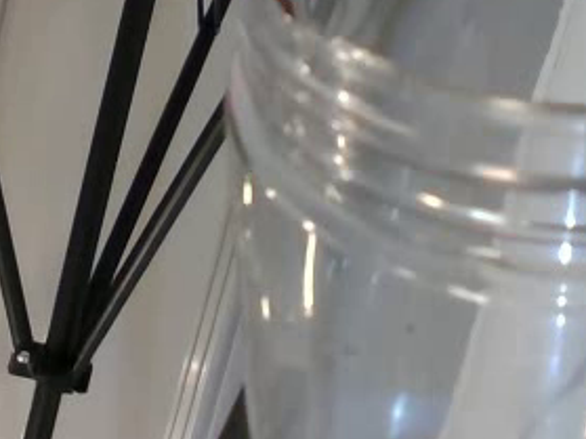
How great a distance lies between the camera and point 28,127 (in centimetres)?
236.1

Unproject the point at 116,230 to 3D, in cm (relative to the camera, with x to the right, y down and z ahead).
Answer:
(-13.5, 0.8, 96.6)

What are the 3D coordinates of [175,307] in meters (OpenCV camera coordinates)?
(-0.133, 0.100, 1.428)

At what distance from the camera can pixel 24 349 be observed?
0.913 metres

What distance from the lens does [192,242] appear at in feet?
4.522

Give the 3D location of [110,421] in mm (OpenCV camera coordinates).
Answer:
(-228, 253, 1580)

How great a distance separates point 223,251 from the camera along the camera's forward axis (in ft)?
3.690

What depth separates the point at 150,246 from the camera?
33.39 inches

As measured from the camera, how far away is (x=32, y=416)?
0.941m

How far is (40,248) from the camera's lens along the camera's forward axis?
2.170 meters

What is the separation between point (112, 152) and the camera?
915mm

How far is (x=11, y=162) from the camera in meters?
2.418
